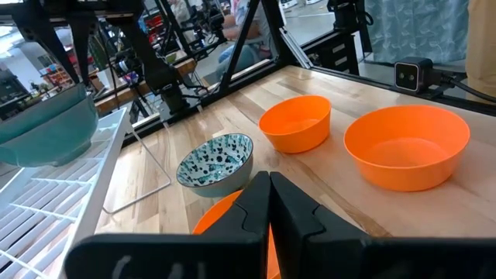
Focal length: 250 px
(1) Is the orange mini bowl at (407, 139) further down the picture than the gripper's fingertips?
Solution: No.
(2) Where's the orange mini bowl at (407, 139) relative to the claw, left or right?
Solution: Right.
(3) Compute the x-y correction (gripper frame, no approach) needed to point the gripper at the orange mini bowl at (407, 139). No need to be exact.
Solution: 8 inches right and 2 inches down.
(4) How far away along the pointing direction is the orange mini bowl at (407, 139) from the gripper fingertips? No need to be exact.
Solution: 8 inches.
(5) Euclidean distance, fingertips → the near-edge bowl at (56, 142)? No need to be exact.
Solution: 10 inches.
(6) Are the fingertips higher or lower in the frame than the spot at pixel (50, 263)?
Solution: Higher.
